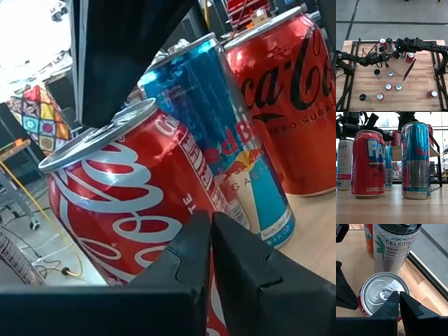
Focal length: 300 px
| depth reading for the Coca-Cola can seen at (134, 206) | 10 cm. |
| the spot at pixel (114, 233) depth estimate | 11 cm. |
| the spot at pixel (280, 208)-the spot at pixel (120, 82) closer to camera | The spot at pixel (120, 82). |
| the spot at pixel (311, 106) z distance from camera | 18 cm. |
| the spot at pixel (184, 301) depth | 3 cm. |
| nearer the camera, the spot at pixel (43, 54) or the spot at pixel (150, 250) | The spot at pixel (150, 250). |
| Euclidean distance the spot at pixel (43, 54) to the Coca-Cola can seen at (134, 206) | 527 cm. |
